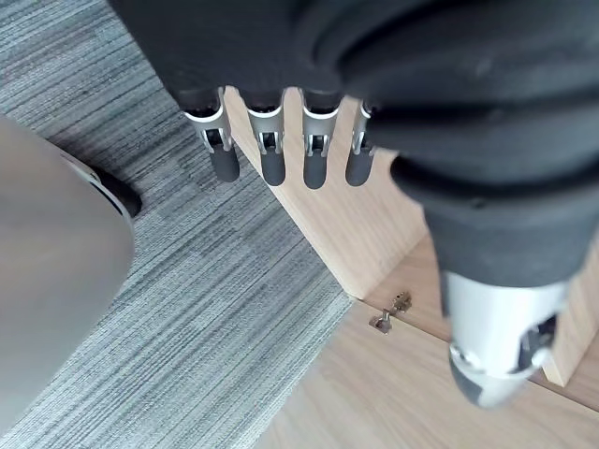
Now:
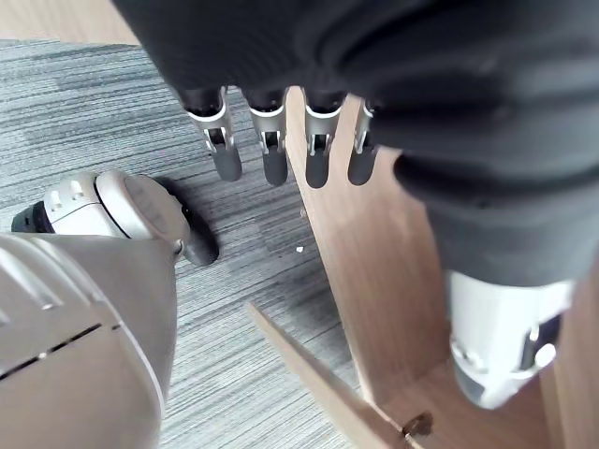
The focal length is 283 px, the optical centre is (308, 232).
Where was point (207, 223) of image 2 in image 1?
[114, 172]
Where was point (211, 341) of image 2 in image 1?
[173, 292]
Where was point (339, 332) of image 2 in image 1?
[305, 248]
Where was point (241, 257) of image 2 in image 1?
[169, 200]
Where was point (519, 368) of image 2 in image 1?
on the gripper
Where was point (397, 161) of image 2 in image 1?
on the gripper
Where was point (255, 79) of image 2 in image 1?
on the gripper
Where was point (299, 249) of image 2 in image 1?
hidden
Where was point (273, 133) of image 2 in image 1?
on the gripper
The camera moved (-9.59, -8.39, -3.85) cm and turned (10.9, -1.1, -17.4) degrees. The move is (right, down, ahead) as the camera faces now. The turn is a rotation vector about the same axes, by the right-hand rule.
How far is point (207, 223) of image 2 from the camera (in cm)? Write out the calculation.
Same point in image 1: (114, 172)
Lens distortion: small
Without the rotation = (114, 172) rotated by (-10.9, 1.1, 17.4) degrees = (147, 175)
Parallax in x = 147 − 207 = -60 px
Pixels from centre = 147 − 308 = -161 px
Depth = (focal length × move right − pixels from centre × move ahead) ÷ parallax = (283 × (-9.59) − (-161) × (-3.85)) ÷ (-60) = (-2713.97 − 619.85) ÷ (-60) = -3333.82 ÷ (-60) = 55.6 cm
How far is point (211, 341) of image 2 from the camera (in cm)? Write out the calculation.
Same point in image 1: (173, 292)
Lens distortion: small
Without the rotation = (173, 292) rotated by (-10.9, 1.1, 17.4) degrees = (153, 304)
Parallax in x = 153 − 211 = -58 px
Pixels from centre = 153 − 308 = -155 px
Depth = (focal length × move right − pixels from centre × move ahead) ÷ parallax = (283 × (-9.59) − (-155) × (-3.85)) ÷ (-58) = (-2713.97 − 596.75) ÷ (-58) = -3310.72 ÷ (-58) = 57.1 cm
